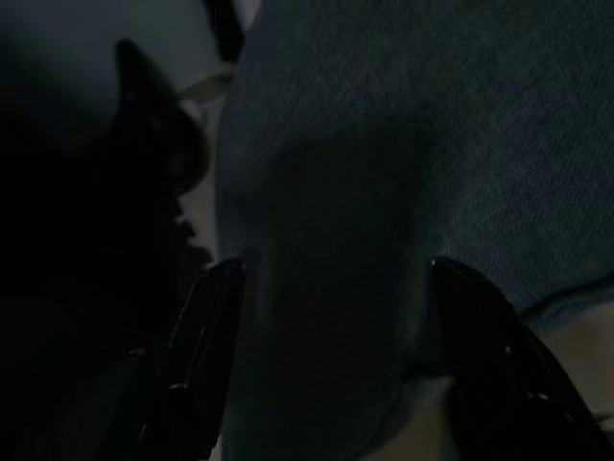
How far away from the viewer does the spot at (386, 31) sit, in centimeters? About 9.6cm.
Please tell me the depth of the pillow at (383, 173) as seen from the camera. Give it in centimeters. Depth: 10.3cm.
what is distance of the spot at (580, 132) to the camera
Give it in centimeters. Around 9.4cm.
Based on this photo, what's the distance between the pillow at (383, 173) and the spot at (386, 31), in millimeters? It's about 35mm.
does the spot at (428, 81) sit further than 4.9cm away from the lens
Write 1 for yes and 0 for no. 1
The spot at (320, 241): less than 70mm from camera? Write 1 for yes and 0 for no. 0
